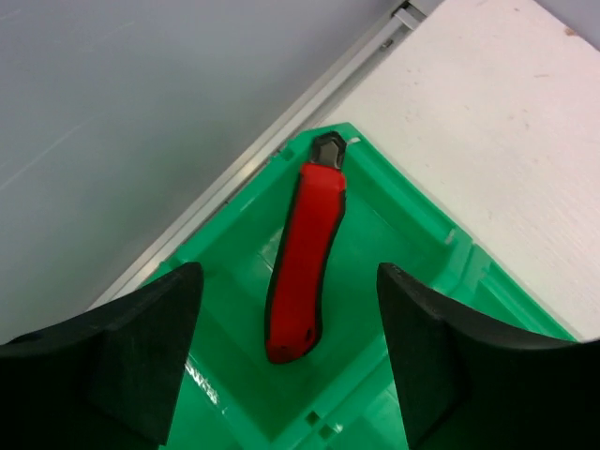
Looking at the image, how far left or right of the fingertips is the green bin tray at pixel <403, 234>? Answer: Probably 3.1 in right.
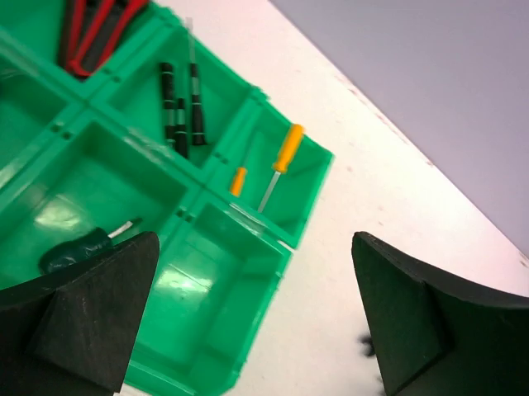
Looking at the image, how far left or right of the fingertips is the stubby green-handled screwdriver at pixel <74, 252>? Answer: Probably 6.6 in left.
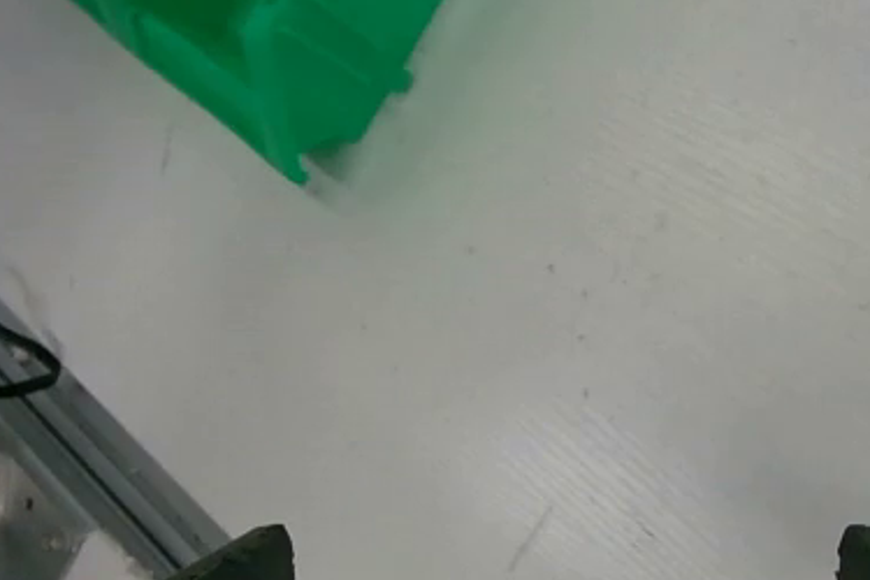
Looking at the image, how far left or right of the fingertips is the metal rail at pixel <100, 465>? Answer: Probably 8.7 in left.
